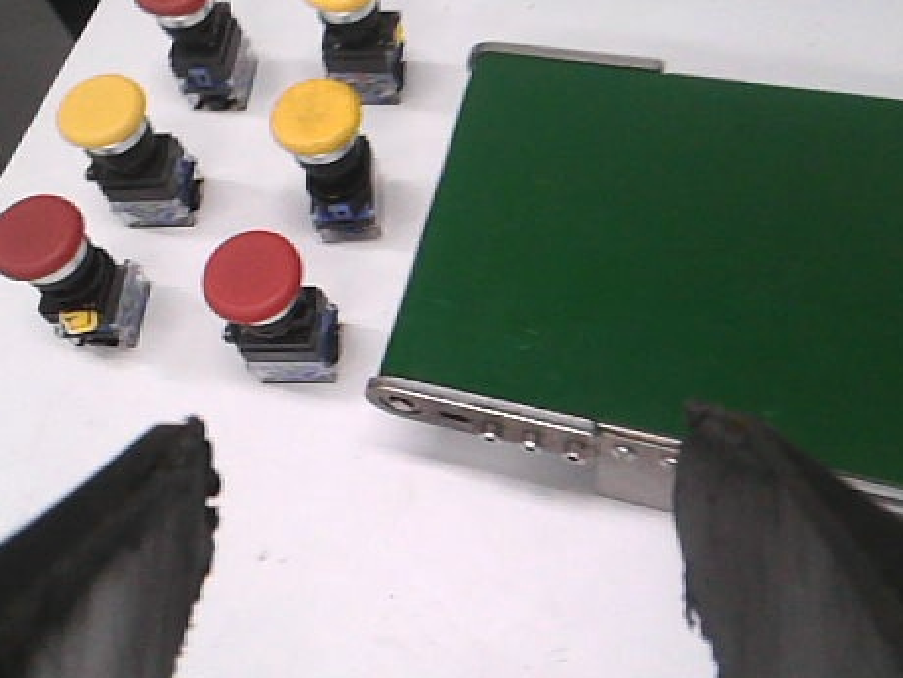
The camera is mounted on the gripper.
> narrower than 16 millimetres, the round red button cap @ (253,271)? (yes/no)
No.
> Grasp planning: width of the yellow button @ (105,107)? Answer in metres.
0.04 metres.
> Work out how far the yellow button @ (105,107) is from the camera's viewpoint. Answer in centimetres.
41 centimetres.
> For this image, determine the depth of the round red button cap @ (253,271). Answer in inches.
14 inches.
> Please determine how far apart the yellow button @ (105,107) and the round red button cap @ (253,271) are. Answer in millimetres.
110 millimetres.
